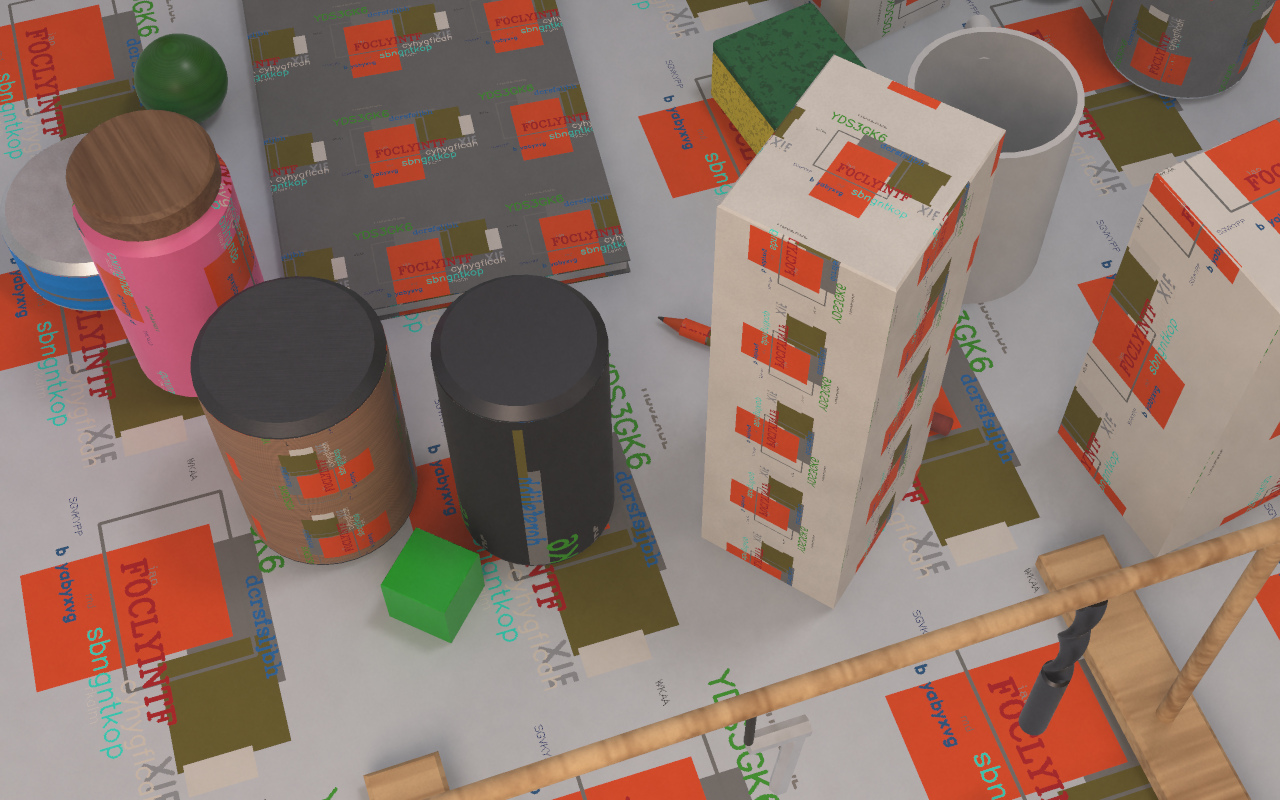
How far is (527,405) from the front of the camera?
0.622 meters

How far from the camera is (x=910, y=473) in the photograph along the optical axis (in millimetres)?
725

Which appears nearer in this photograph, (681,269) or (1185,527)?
(1185,527)

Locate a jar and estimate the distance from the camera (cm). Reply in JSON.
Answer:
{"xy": [161, 233], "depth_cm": 67.2}

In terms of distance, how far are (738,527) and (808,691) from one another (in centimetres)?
19.4

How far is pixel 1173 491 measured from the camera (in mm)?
687

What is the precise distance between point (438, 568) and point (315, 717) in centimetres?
7.7

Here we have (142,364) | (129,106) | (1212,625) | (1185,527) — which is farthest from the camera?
(129,106)

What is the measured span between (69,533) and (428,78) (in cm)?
28.5

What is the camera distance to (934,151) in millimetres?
554

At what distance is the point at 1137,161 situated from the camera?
2.755 ft

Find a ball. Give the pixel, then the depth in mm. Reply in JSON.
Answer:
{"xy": [181, 76], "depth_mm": 822}

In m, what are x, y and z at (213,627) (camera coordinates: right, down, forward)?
(-0.175, 0.093, 0.710)

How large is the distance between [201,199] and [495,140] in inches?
7.77

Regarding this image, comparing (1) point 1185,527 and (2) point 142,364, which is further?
(2) point 142,364

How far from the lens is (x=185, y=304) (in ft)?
2.320

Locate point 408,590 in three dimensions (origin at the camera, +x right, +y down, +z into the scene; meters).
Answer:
(-0.092, 0.076, 0.686)

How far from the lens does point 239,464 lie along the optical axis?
664mm

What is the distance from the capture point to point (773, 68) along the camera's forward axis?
82.3 cm
